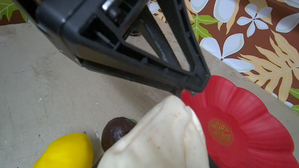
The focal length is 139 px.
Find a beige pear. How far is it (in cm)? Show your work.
Location: (158, 153)
Opposite edges: (106, 151), (206, 151)
Apparent size = 206 − 106 = 100 px
Physical size ≈ 5.4 cm
Distance from the camera = focal length × physical size ÷ apparent size = 139 × 5.4 ÷ 100 = 7.5 cm
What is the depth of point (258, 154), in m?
0.290
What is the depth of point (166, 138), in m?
0.074
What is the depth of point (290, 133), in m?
0.375
